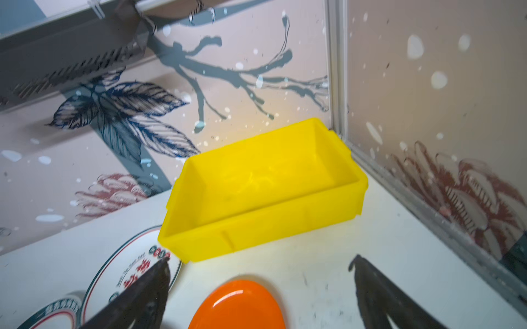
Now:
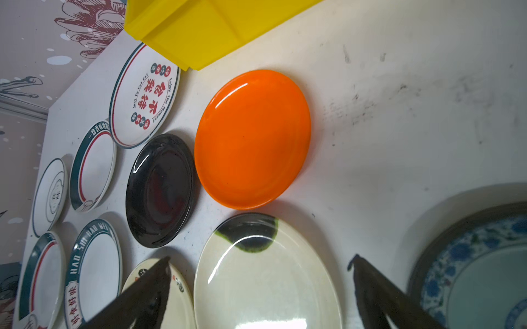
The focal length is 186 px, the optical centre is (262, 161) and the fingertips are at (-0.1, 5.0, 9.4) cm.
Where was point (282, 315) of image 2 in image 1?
out of view
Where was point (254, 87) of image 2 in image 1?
[243, 292]
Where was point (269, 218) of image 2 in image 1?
out of view
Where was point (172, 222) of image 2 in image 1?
out of view
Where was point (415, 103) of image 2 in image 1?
[349, 327]
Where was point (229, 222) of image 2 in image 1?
out of view
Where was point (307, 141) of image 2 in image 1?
out of view
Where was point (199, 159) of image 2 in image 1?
out of view
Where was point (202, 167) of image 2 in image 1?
out of view
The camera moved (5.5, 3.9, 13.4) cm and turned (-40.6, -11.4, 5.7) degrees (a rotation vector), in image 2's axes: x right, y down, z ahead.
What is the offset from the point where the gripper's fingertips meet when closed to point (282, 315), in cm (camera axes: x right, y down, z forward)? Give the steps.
Same point in image 1: out of view, so can't triangulate
Depth ≈ 17.4 cm
Right of the camera ≈ 1.8 cm
Down from the camera ≈ 13.6 cm
From the fingertips = (right, down, depth) - fingertips = (1.8, 13.6, 17.4) - (-0.1, 5.0, 9.4) = (1.9, 8.6, 8.0) cm
Between the fingers? no
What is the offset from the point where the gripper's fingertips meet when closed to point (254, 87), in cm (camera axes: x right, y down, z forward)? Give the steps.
Same point in image 1: (243, 292)
Lens distortion: small, but non-square pixels can throw off triangulation
Depth ≈ 22.9 cm
Right of the camera ≈ -1.0 cm
Down from the camera ≈ -8.6 cm
From the fingertips = (right, down, depth) - fingertips = (-1.0, -8.6, 22.9) - (-0.1, 5.0, 9.4) = (-0.9, -13.6, 13.5) cm
Between the fingers? no
